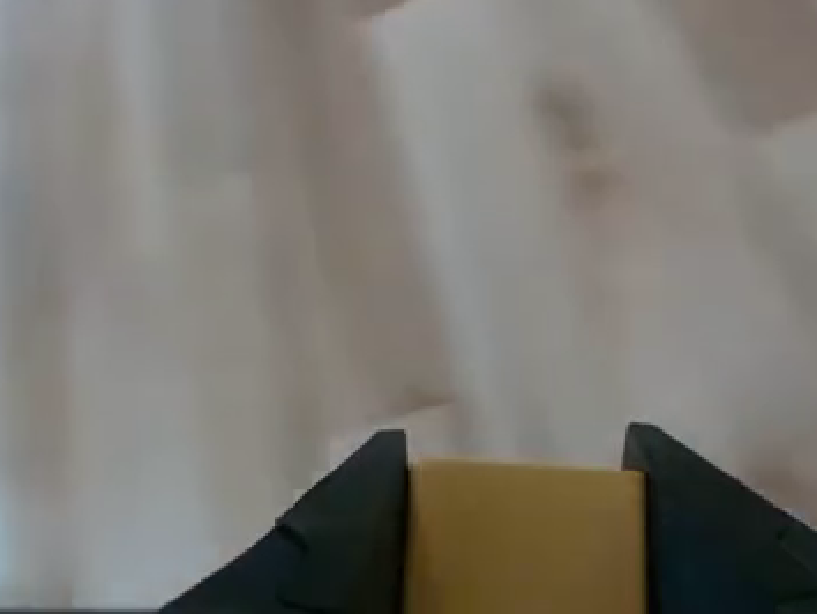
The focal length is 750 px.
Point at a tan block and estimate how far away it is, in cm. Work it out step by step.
Pixel: (525, 548)
Edge pixels: (405, 588), (645, 606)
Size in pixels = √((645 - 405)² + (606 - 588)²) = 241 px
Real size ≈ 2.8 cm
Distance from the camera = focal length · real size / size in pixels = 750 · 2.8 / 241 = 8.7 cm
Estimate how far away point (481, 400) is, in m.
0.203
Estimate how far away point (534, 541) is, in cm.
8.7
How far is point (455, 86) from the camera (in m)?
0.240
